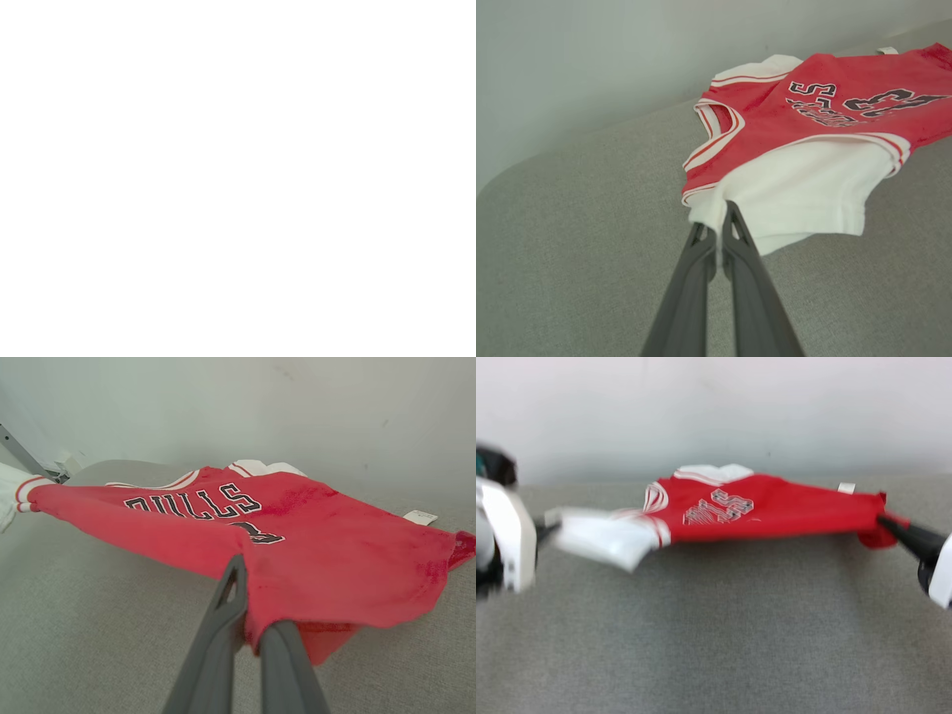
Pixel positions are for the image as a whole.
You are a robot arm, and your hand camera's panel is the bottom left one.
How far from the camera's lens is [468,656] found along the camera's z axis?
0.725ft

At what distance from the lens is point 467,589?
0.824 ft

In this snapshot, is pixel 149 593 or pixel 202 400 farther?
pixel 202 400

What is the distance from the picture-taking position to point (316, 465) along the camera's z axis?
0.58 metres

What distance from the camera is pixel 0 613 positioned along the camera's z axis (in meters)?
0.40

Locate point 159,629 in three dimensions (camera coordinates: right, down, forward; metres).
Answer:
(-0.077, 0.093, 0.303)

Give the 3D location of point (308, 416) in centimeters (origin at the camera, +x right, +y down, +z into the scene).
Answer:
(12.2, -20.6, 50.6)

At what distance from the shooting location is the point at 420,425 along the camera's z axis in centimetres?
41.6

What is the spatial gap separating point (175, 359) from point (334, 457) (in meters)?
0.35

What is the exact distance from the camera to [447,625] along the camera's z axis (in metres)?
0.24

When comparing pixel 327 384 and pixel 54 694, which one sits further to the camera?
pixel 327 384

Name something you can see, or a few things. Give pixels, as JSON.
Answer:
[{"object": "metal rail", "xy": [4, 434]}, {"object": "garment", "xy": [326, 558]}]

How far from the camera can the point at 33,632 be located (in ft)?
1.19

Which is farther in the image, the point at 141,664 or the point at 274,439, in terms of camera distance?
the point at 274,439

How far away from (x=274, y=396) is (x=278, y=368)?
5.4 centimetres

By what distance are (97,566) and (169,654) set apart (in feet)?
0.57

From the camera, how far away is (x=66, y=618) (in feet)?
1.17

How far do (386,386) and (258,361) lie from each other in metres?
0.20
